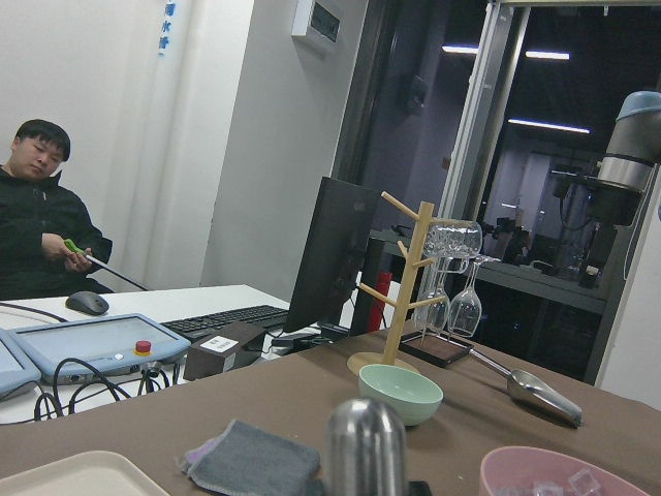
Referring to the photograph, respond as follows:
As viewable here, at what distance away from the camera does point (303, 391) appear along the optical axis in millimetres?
772

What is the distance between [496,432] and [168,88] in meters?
2.166

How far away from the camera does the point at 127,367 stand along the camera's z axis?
89.1cm

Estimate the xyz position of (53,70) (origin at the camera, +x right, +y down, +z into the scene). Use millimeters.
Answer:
(-1243, -806, 2141)

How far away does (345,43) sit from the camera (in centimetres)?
281.1

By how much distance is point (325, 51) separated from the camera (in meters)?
2.640

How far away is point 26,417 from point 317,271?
55.7cm

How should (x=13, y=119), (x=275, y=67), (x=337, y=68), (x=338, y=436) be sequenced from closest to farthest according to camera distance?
(x=338, y=436)
(x=13, y=119)
(x=275, y=67)
(x=337, y=68)

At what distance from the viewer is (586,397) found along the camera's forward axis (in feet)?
3.490

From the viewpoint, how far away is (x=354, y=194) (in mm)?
1103

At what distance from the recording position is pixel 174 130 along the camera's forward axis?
93.50 inches

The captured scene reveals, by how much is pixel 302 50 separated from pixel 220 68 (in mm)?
495

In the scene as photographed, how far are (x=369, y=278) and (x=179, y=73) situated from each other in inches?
67.54

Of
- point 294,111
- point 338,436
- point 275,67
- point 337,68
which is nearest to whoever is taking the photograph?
point 338,436

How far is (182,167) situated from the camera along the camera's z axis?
2.362 meters

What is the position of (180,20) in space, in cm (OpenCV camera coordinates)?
(-71.3, -109.1, 226.8)

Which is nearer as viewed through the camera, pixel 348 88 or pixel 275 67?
pixel 275 67

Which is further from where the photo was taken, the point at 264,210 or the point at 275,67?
the point at 264,210

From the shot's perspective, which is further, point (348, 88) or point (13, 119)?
point (348, 88)

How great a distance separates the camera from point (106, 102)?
2.377 metres

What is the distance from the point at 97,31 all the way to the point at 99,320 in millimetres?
1778

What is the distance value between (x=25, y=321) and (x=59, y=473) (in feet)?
2.323

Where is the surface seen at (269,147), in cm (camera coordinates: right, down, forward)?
(-32.2, -53.7, 249.2)
